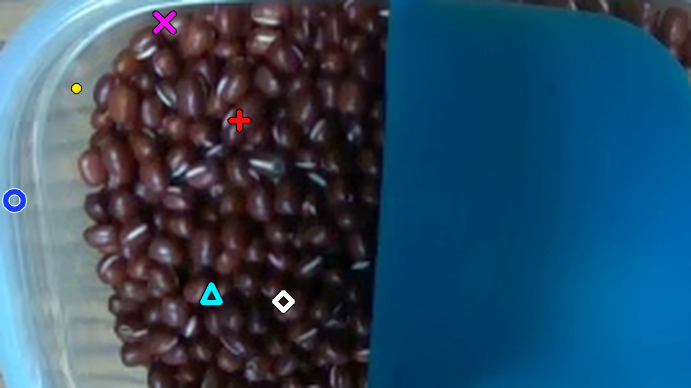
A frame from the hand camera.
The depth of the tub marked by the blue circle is 15.2 cm.
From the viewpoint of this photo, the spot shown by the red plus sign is 16.8 cm away.
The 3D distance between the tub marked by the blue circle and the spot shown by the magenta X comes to 4.5 cm.
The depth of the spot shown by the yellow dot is 15.7 cm.
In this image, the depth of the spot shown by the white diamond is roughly 17.5 cm.
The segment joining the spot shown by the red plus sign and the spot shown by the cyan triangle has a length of 3.6 cm.
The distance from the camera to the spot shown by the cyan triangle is 17.5 cm.
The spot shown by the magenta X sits 16.9 cm from the camera.
